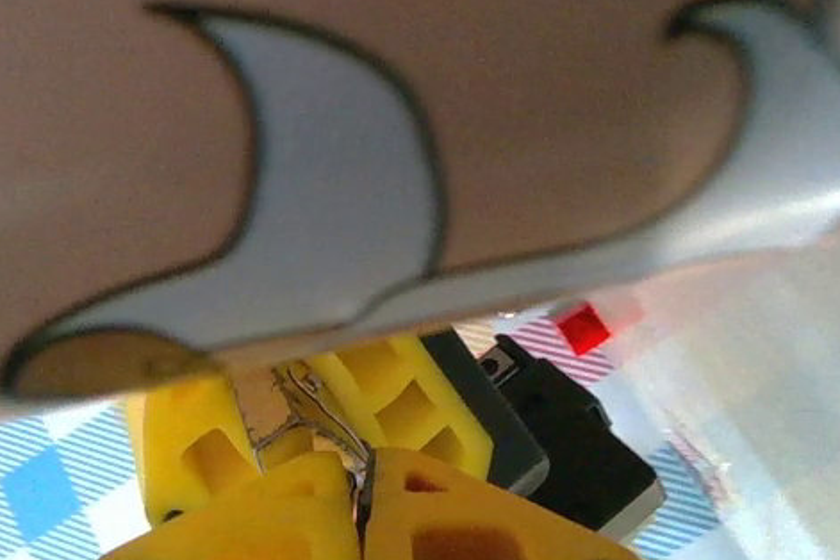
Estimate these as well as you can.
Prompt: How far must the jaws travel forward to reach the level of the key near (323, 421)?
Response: 0.017 m

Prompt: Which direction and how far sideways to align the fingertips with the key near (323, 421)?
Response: left: 0.005 m

